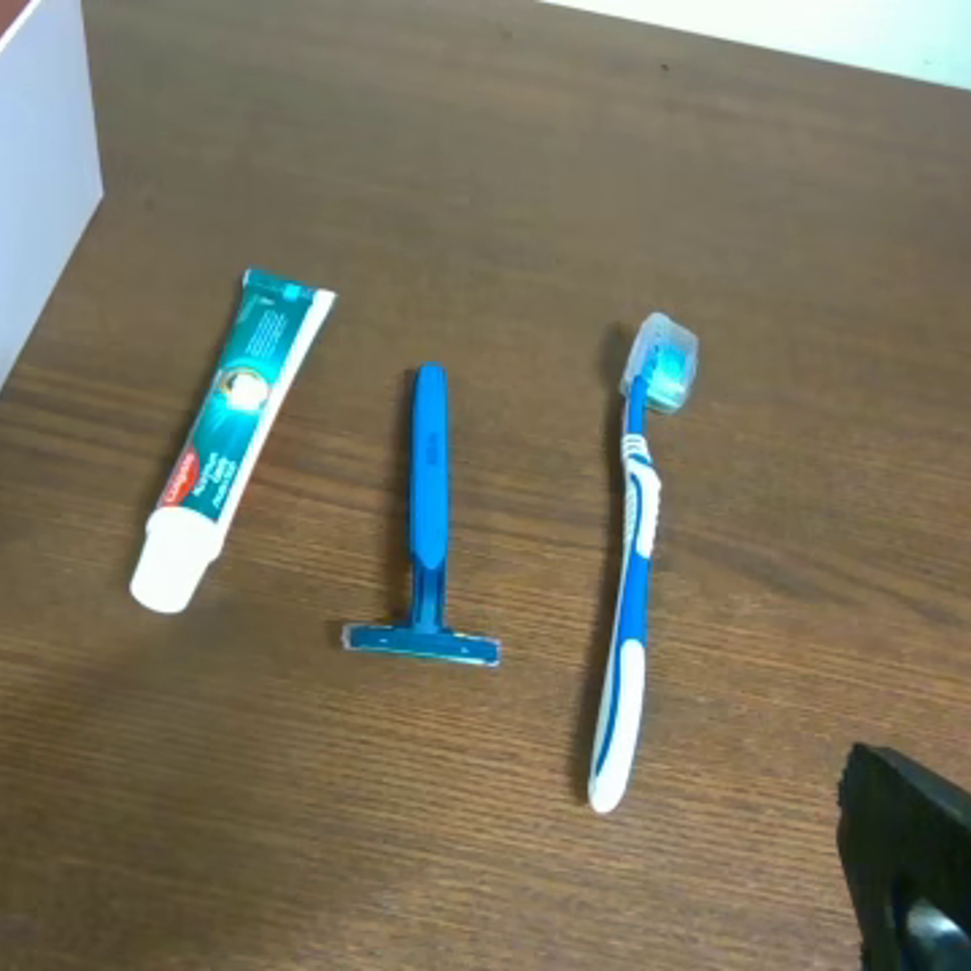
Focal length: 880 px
The distance from the fingertips to the long blue handle at pixel (427, 467) is 7.1 inches.
Measured against the claw, the toothbrush at pixel (662, 354) lies right.
The along-axis distance from the fingertips to the toothbrush at pixel (662, 354) works out to 9.5 inches.
